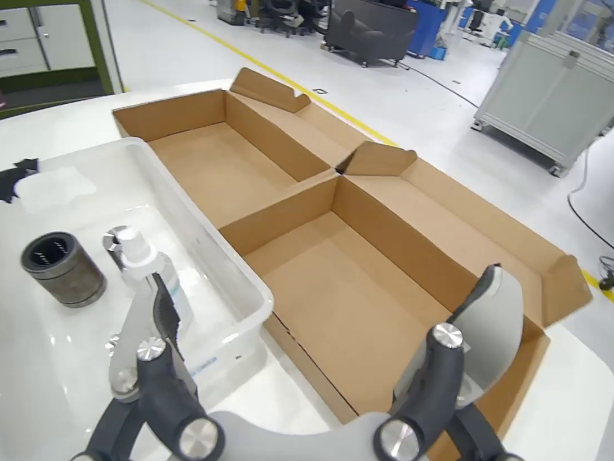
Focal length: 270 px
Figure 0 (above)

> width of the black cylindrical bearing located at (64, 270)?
about 0.052 meters
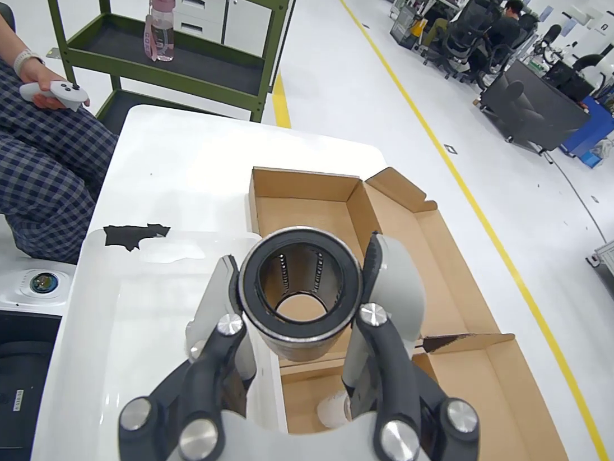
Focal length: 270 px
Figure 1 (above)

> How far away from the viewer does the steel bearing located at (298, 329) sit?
about 0.102 meters
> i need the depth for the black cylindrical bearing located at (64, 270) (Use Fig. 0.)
about 0.246 meters
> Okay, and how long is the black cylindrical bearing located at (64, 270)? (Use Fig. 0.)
about 0.084 meters
